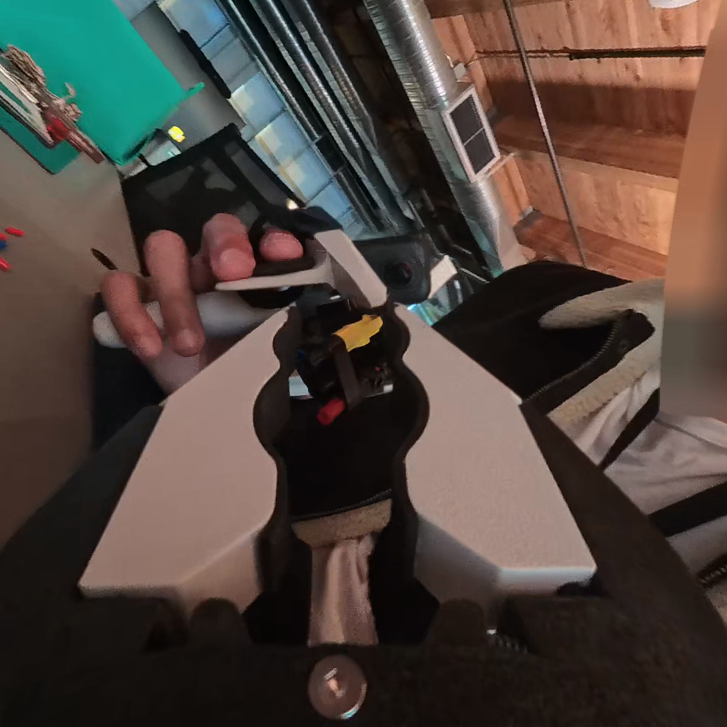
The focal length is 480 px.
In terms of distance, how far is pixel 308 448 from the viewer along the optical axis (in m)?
0.344

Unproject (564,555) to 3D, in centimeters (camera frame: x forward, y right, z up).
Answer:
(6.8, 2.8, -2.7)

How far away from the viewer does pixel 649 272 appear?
4.195m

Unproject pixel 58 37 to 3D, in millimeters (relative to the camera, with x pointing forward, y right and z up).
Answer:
(1031, -683, 728)

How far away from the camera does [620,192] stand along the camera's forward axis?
3950mm

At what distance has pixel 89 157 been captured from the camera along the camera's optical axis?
0.954m

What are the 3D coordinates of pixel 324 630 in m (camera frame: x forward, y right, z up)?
(0.278, -0.023, -0.154)

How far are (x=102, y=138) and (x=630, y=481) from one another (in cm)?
134.1

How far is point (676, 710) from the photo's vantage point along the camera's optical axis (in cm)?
5.3

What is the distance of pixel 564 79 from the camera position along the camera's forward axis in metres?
3.660

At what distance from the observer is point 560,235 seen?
4.823m

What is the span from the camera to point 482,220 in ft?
14.998

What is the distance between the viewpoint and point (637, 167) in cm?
329.3

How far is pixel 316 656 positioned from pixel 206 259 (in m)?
0.214
